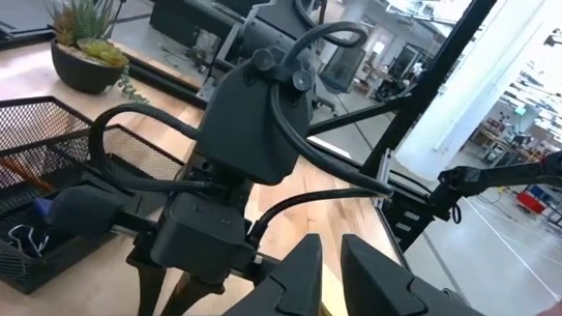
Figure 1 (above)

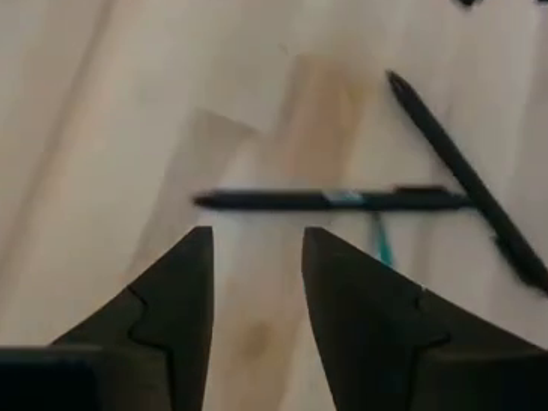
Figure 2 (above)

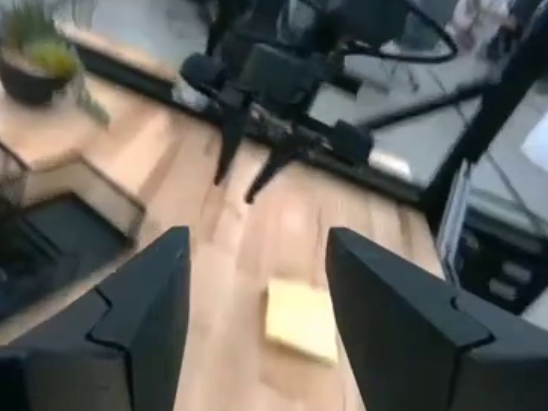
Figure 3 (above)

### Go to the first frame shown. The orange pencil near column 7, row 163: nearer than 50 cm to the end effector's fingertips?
yes

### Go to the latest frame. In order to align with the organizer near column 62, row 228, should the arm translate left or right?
left

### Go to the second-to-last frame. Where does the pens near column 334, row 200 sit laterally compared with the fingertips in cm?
5.0 right

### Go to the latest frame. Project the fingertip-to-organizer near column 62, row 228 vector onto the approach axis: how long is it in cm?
30.5

